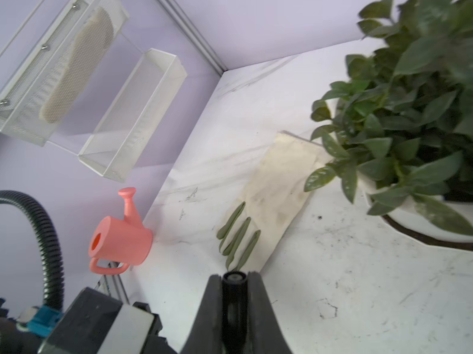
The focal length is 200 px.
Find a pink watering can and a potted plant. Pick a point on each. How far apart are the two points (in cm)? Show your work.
Pink watering can: pixel (121, 241), depth ≈ 49.7 cm
Potted plant: pixel (425, 127), depth ≈ 13.1 cm
Offset in the image plane ≈ 44.3 cm
Depth offset = 49.7 - 13.1 = 36.6 cm
Total distance = √(offset in the image plane² + depth offset²) = √(44.3² + 36.6²) = 57.5 cm
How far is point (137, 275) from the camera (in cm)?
52.9
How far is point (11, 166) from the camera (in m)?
0.460
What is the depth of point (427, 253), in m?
0.214
